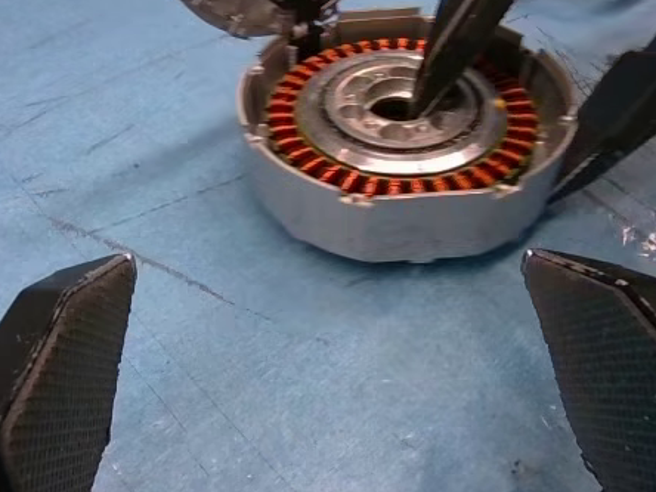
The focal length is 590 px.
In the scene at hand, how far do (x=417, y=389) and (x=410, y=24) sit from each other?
0.115m

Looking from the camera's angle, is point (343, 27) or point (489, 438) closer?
point (489, 438)

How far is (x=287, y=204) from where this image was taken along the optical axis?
0.157m

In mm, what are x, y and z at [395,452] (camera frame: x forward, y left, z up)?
(129, -14, -45)

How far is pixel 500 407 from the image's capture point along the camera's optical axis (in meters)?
0.137

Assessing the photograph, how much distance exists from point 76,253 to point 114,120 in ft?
0.226

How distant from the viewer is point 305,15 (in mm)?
178

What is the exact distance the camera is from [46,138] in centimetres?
20.7

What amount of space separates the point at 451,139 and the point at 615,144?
46 millimetres

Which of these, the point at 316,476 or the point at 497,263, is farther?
the point at 497,263

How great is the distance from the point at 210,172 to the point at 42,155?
0.064 m

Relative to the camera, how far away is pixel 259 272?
0.163m

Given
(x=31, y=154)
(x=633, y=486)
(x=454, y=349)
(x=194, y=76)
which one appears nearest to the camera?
(x=633, y=486)

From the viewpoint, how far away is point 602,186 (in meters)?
0.189

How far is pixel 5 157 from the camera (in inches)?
7.83

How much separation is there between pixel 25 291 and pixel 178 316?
7.7 cm

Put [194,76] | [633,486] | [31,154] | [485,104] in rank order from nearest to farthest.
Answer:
[633,486] → [485,104] → [31,154] → [194,76]

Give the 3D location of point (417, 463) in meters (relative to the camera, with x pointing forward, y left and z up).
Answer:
(0.128, -0.019, -0.046)

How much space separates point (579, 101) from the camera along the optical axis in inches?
8.77

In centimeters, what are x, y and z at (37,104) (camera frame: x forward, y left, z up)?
(22.2, 11.6, 5.6)

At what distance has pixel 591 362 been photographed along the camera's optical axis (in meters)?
0.088

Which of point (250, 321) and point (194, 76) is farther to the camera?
point (194, 76)

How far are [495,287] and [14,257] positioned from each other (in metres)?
0.137
